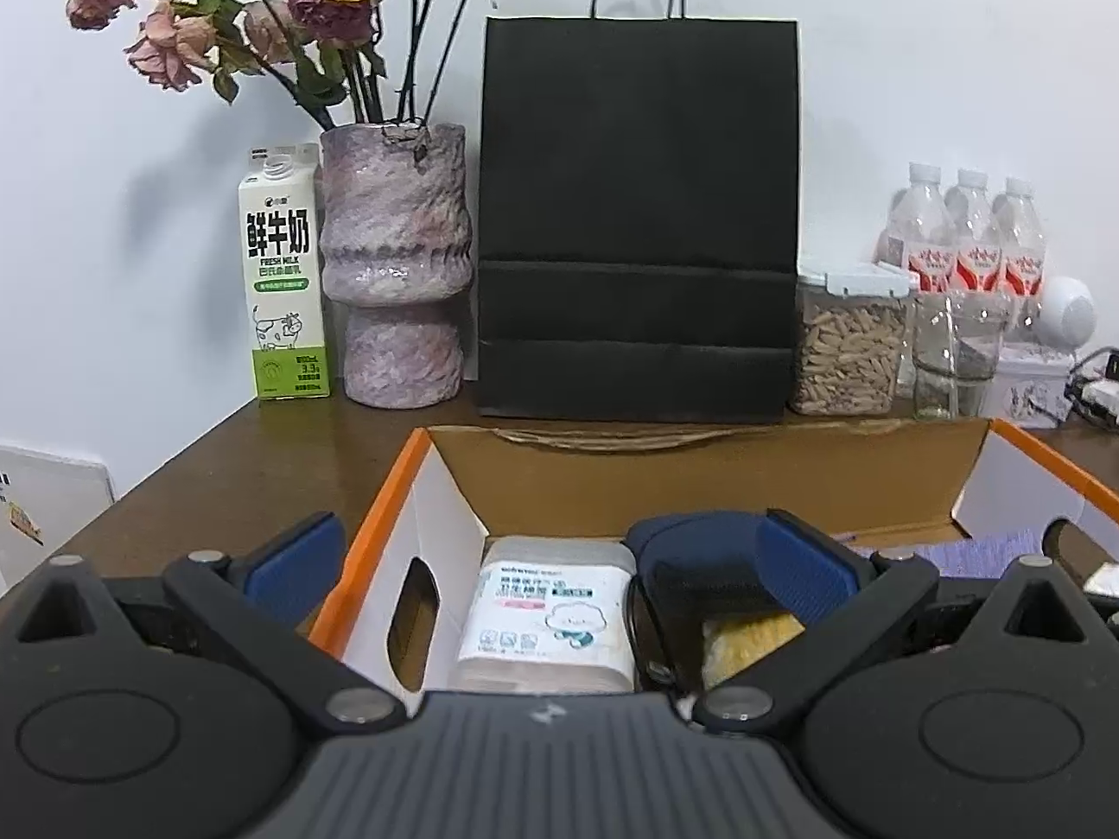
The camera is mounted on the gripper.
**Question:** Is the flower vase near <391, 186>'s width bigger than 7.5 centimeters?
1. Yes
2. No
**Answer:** 1.

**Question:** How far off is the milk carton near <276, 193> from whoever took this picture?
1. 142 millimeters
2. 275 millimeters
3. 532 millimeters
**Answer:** 3.

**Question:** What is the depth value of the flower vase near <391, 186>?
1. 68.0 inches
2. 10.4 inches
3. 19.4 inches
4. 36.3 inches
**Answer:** 3.

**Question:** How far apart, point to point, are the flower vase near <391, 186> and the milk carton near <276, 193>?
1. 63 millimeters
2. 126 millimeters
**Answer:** 2.

